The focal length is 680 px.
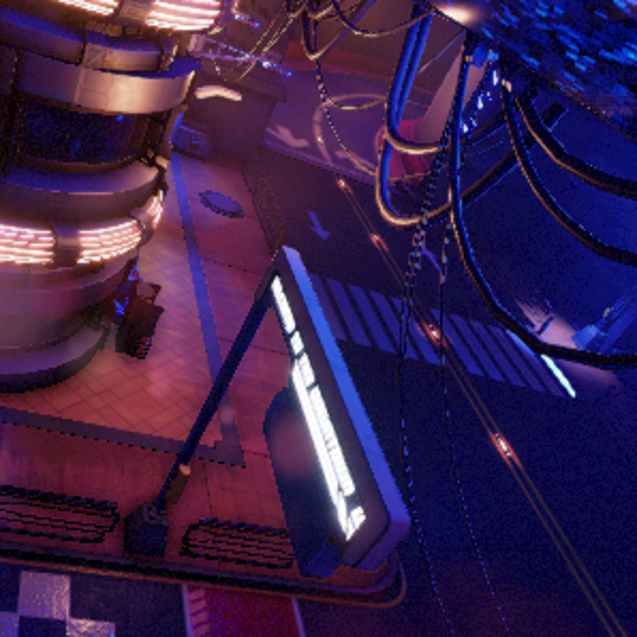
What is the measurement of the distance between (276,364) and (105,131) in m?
10.1

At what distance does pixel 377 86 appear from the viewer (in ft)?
235

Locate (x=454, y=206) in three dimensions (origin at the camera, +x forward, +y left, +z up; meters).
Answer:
(9.24, -1.60, 1.33)

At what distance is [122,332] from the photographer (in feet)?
59.8

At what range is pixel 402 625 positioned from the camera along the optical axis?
1560cm

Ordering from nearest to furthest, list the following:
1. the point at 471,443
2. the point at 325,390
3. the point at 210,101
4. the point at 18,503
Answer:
the point at 325,390, the point at 18,503, the point at 471,443, the point at 210,101

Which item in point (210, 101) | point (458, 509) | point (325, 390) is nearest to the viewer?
point (325, 390)

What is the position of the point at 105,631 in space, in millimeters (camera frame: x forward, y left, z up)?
(11771, 3979, -5894)

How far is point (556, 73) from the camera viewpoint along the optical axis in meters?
7.80

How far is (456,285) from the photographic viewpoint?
3572 cm

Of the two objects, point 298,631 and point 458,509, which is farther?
point 458,509

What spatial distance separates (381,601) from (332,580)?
1.40m

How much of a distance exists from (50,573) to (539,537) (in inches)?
581

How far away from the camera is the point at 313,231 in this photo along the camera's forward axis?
109 ft

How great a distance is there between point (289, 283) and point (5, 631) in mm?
7891

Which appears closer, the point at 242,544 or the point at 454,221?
the point at 454,221

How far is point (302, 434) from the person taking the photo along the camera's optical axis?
27.8 ft

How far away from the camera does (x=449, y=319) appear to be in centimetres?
3181

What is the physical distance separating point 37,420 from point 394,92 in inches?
400

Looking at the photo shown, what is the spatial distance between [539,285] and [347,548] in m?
35.7

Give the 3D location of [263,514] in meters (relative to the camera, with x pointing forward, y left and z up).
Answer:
(16.10, 1.36, -4.76)

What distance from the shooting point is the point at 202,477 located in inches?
633

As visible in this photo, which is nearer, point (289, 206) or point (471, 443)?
point (471, 443)
